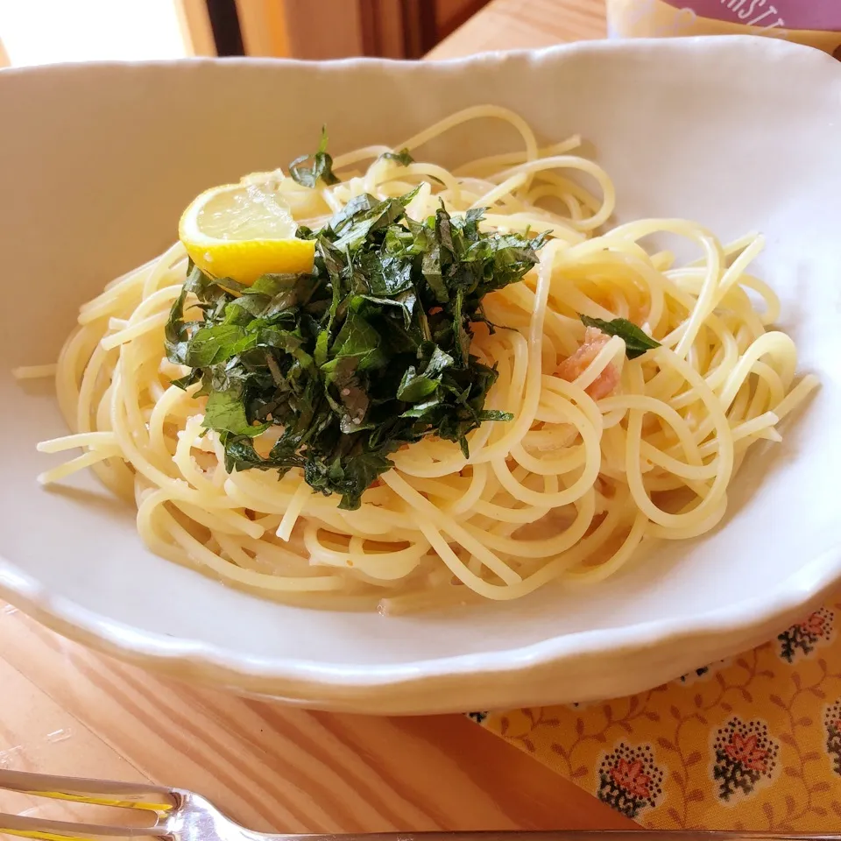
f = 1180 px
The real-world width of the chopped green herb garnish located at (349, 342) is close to nine centimetres.
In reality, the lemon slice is four centimetres wide.
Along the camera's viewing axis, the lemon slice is thirty centimetres out.
